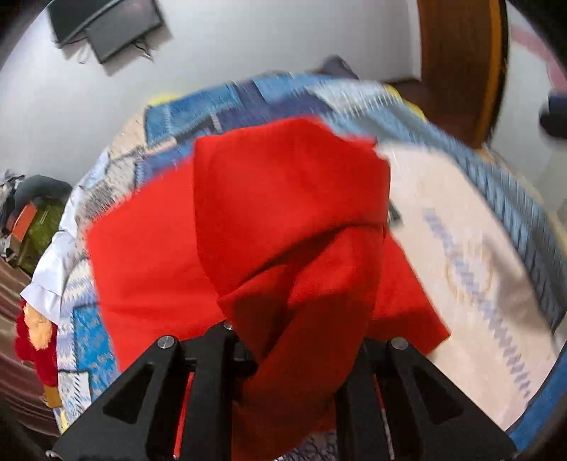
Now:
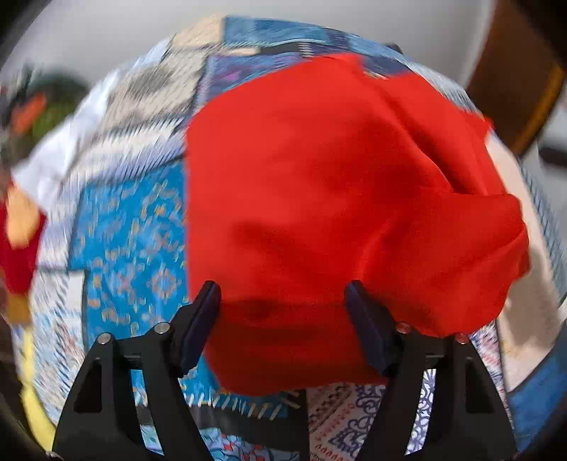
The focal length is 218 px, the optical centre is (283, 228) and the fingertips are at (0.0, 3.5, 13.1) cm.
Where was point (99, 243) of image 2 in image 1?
[93, 350]
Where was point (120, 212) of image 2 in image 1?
[100, 326]
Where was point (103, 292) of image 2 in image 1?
[101, 385]
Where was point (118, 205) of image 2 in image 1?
[98, 321]
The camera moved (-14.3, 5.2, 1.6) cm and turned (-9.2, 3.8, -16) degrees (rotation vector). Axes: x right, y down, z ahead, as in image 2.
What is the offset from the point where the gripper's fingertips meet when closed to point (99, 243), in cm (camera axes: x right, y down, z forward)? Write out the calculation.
Match in image 1: (93, 350)
Lens distortion: too large to triangulate
Depth by eye ≈ 18.2 cm
Right of the camera ≈ -21.0 cm
Down from the camera ≈ 1.6 cm
From the fingertips = (right, down, depth) - fingertips = (-21.0, 1.6, 18.2) - (0.0, 3.5, 13.1) = (-21.0, -1.9, 5.1) cm
Would the fingertips close on that exact spot? no
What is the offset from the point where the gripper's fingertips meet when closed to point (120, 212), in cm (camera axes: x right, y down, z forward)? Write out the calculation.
Match in image 1: (100, 326)
Lens distortion: too large to triangulate
Depth by eye ≈ 20.5 cm
Right of the camera ≈ -19.3 cm
Down from the camera ≈ -1.9 cm
From the fingertips = (right, down, depth) - fingertips = (-19.3, -1.9, 20.5) - (0.0, 3.5, 13.1) = (-19.3, -5.4, 7.4) cm
Would the fingertips close on that exact spot? no
